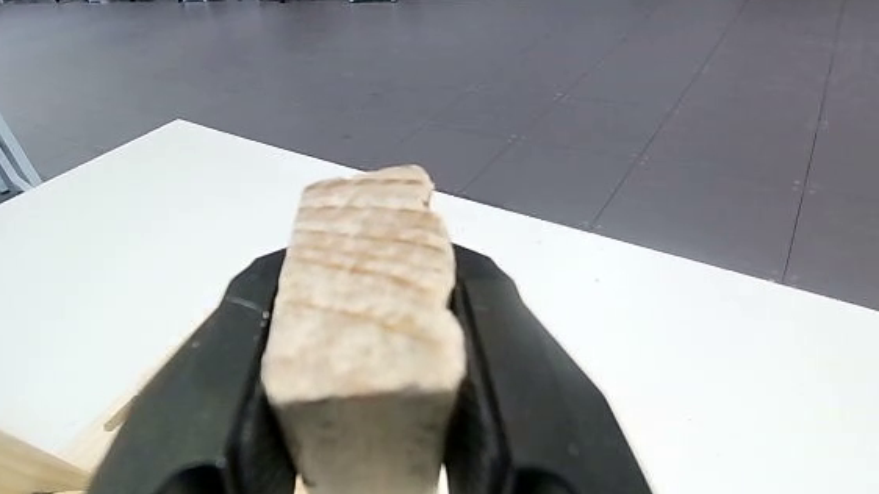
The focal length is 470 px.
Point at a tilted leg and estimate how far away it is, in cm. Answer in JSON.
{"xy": [363, 289], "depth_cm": 6.9}
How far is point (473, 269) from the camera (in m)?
0.07
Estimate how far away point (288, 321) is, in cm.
6.7
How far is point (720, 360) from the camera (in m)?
0.30
